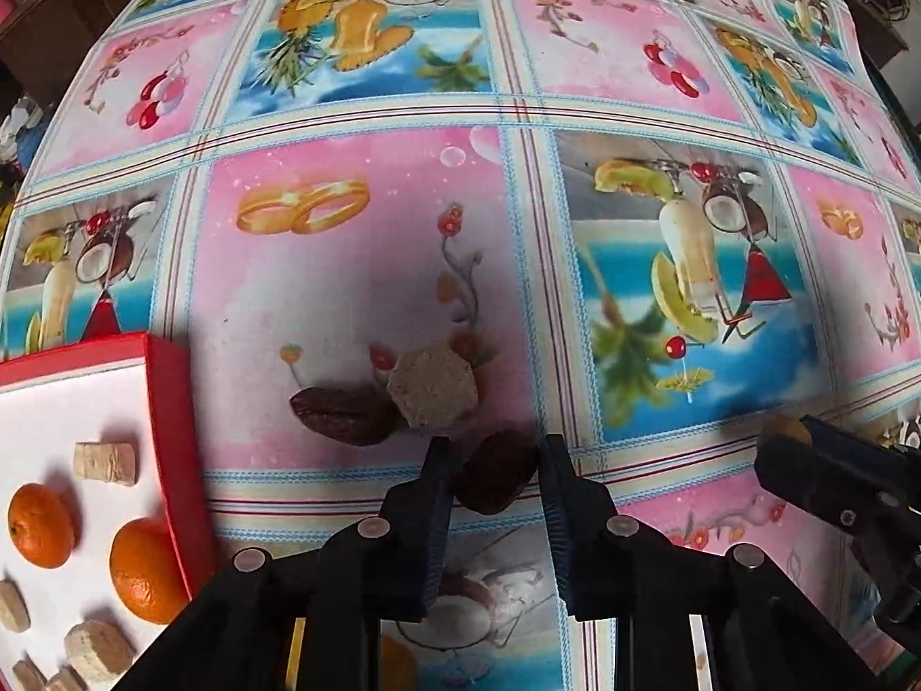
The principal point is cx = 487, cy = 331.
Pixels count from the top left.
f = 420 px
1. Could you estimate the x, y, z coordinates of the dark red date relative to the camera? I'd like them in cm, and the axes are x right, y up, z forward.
0.0, -4.1, 12.0
